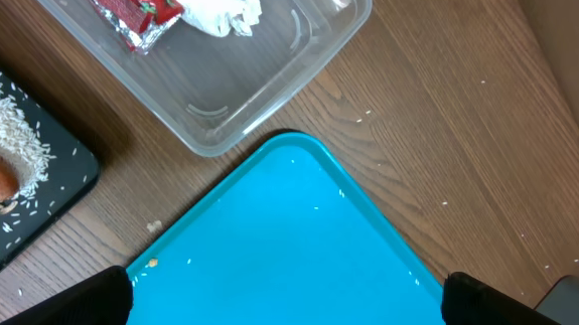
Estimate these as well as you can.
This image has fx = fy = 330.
1. farther from camera: the point at column 412, row 147 than the black tray @ column 55, row 178?
a) Yes b) No
a
2. farther from camera: the red wrapper @ column 130, row 7 than the point at column 222, row 41?
a) Yes b) No
b
3. I need to know: is the point at column 175, row 208 over 20 inches from the camera?
a) Yes b) No
b
4. For this image, determine the depth of the point at column 30, row 117.
a) 11.2 inches b) 2.7 inches c) 5.5 inches d) 22.5 inches
a
5. For this image, determine the depth of the point at column 88, row 79.
a) 5.6 inches b) 11.9 inches
b
